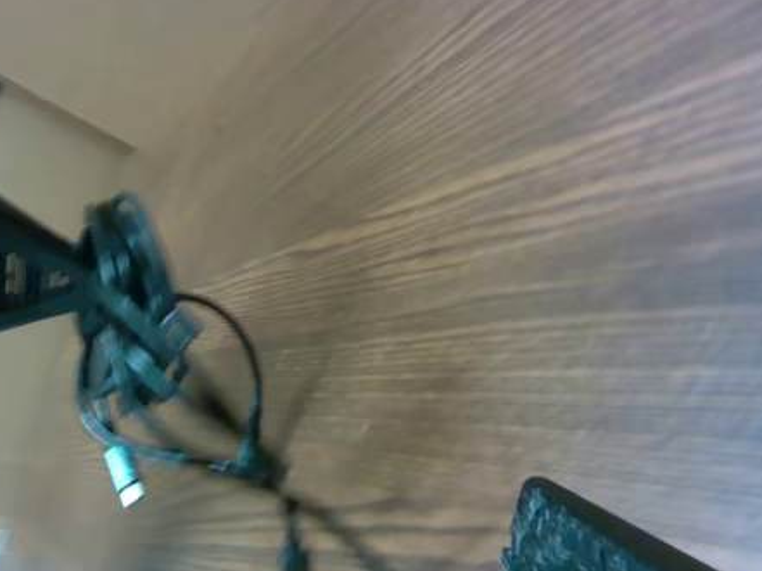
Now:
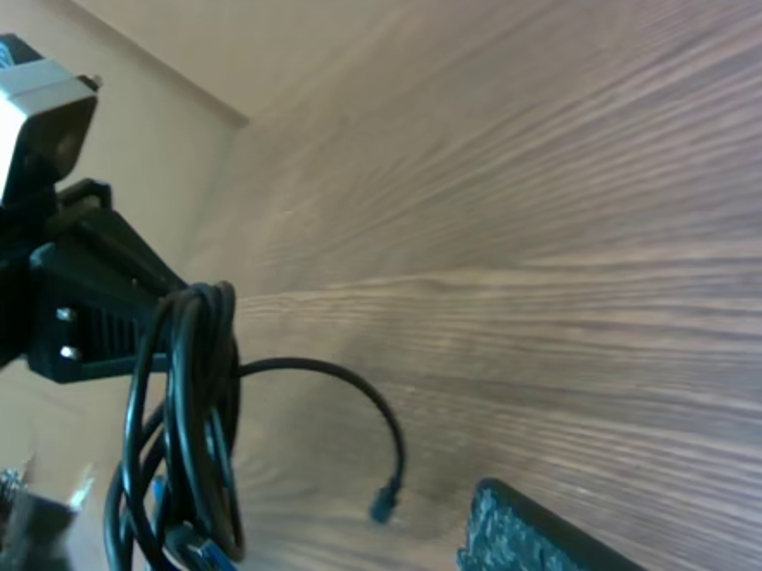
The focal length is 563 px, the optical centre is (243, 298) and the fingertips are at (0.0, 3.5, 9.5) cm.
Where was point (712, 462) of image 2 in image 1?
[518, 339]
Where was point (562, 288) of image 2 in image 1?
[400, 229]
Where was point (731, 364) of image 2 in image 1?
[525, 256]
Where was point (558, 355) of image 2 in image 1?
[402, 286]
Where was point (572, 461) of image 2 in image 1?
[419, 372]
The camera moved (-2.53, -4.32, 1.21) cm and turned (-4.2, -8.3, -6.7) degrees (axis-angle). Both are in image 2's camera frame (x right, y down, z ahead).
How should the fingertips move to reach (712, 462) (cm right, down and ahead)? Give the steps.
In image 1: (518, 339)
Lens distortion: small
Without the rotation = (518, 339) rotated by (4.2, 8.3, 6.7) degrees = (621, 339)
Disparity in y = 339 - 462 = -123 px
Pixels from centre = 339 - 298 = 41 px
Depth = (focal length * move down - pixels from centre * move ahead) / disparity = (563 * (-4.32) - 41 * 1.21) / (-123) = (-2432.16 - 49.61) / (-123) = -2481.77 / (-123) = 20.2 cm
Right of the camera ≈ 17.1 cm
Down from the camera ≈ 6.0 cm
From the fingertips = (right, down, depth) - fingertips = (17.1, 6.0, 20.2) - (0.0, 3.5, 9.5) = (17.1, 2.5, 10.7) cm
Would the fingertips close on that exact spot? no
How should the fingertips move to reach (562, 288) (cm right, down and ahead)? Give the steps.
In image 1: (400, 229)
Lens distortion: small
Without the rotation = (400, 229) rotated by (4.2, 8.3, 6.7) degrees = (505, 207)
Disparity in y = 207 - 288 = -81 px
Pixels from centre = 207 - 298 = -91 px
Depth = (focal length * move down - pixels from centre * move ahead) / disparity = (563 * (-4.32) - (-91) * 1.21) / (-81) = (-2432.16 - (-110.11)) / (-81) = -2322.05 / (-81) = 28.7 cm
Right of the camera = (x - centre x) * depth / focal length = (562 - 243) * 28.7 / 563 = 16.3 cm
Down from the camera = (y - centre y) * depth / focal length = (288 - 298) * 28.7 / 563 = -0.5 cm
From the fingertips = (right, down, depth) - fingertips = (16.3, -0.5, 28.7) - (0.0, 3.5, 9.5) = (16.3, -4.0, 19.2) cm
Would the fingertips close on that exact spot? no
